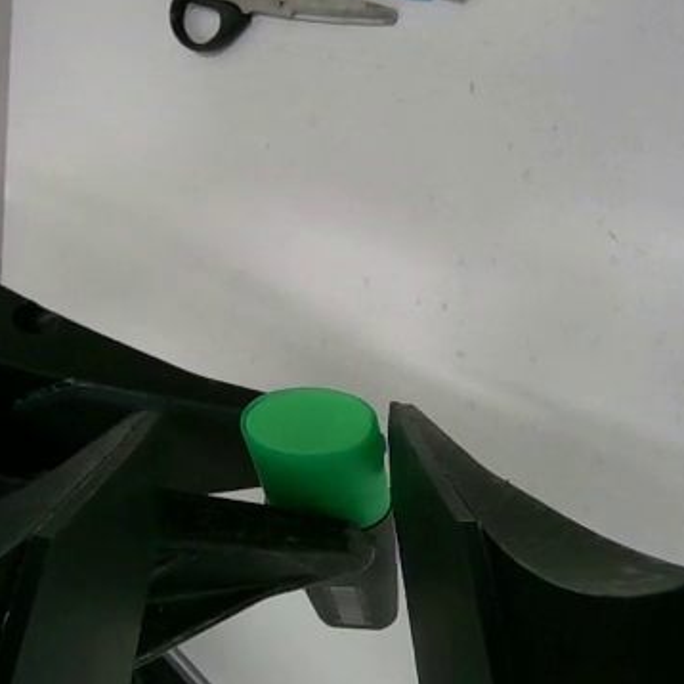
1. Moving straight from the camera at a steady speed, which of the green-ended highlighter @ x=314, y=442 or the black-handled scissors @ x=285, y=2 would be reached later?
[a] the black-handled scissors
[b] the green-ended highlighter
[a]
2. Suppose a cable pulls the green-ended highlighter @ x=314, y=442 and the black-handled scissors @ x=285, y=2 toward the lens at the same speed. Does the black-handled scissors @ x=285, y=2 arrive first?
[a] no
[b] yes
[a]
